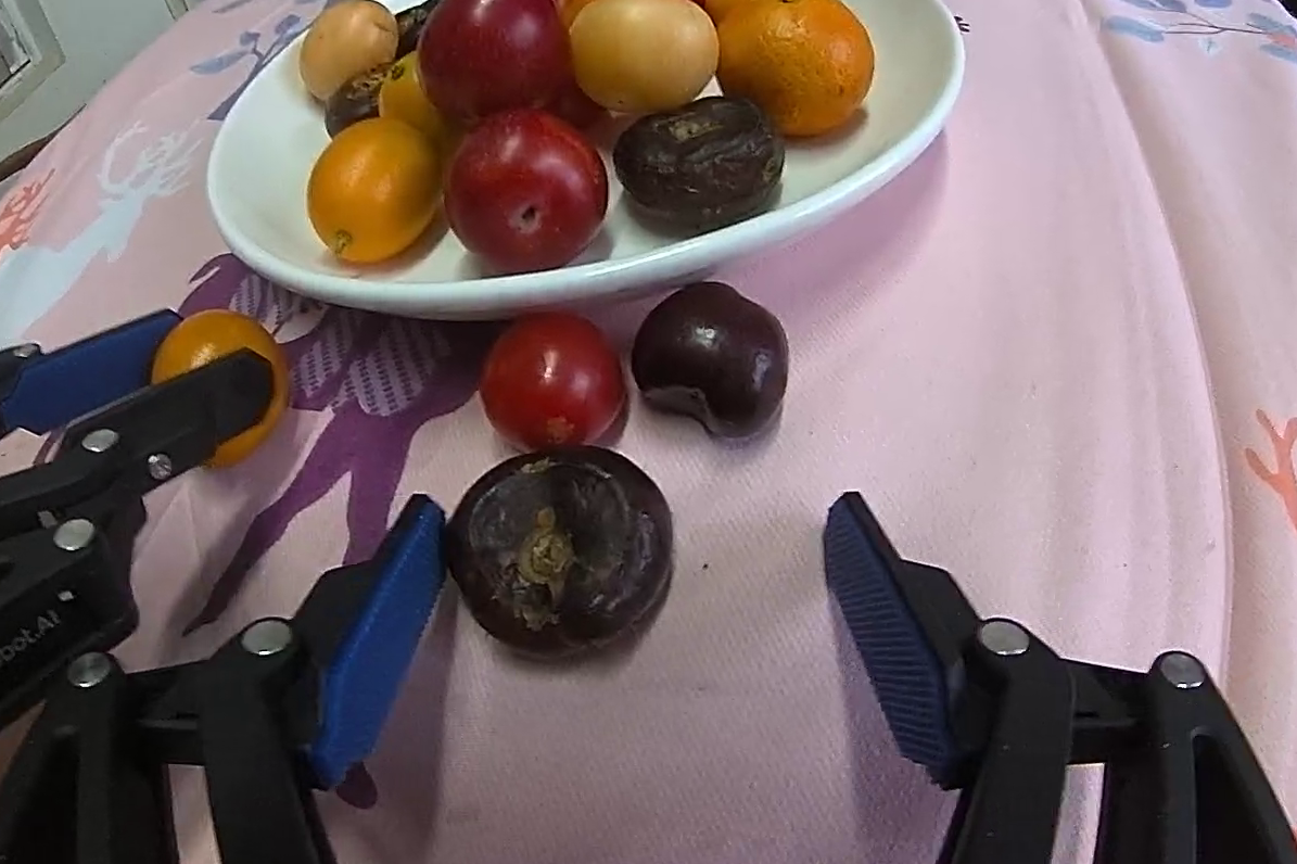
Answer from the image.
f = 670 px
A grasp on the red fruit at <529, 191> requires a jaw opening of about 4 cm.
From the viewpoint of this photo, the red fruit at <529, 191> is 14 cm away.
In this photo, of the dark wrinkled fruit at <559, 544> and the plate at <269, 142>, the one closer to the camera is the dark wrinkled fruit.
